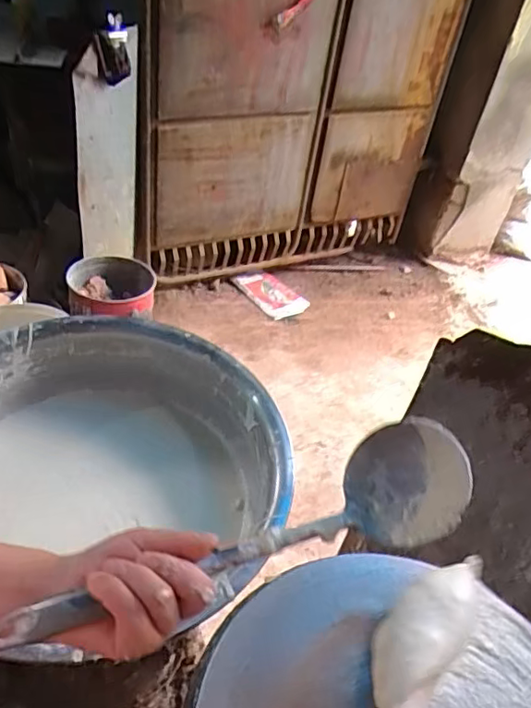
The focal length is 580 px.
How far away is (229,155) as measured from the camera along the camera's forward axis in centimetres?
221.8

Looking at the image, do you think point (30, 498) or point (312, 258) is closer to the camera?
point (30, 498)

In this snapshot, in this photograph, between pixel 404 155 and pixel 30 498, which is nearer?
pixel 30 498

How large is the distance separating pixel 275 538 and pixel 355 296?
7.922 ft

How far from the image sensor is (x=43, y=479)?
0.926 m

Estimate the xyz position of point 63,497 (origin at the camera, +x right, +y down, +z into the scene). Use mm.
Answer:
(-338, 239, 929)

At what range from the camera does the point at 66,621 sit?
32.9 cm

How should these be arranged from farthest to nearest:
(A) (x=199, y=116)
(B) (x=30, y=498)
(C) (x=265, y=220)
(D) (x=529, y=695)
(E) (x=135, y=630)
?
(C) (x=265, y=220)
(A) (x=199, y=116)
(B) (x=30, y=498)
(D) (x=529, y=695)
(E) (x=135, y=630)

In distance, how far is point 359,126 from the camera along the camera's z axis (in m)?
2.370

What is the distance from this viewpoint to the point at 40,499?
92.1cm

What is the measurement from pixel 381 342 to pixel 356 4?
4.011 feet

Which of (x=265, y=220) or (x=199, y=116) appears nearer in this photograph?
(x=199, y=116)

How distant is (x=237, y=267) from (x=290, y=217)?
323 millimetres

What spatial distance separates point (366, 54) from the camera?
2100 millimetres

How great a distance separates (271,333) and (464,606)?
74.66 inches

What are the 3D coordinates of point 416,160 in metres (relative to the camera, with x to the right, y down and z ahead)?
(0.648, -0.835, 2.603)

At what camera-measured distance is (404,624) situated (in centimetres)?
51.1

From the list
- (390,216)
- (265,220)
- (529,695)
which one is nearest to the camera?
(529,695)

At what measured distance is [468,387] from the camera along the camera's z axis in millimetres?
847

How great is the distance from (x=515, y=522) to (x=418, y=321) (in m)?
1.851

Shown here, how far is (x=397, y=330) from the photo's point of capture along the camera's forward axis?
8.445 feet

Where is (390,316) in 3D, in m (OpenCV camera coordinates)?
(0.551, -0.164, 2.613)

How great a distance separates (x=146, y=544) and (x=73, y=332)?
69.3 cm
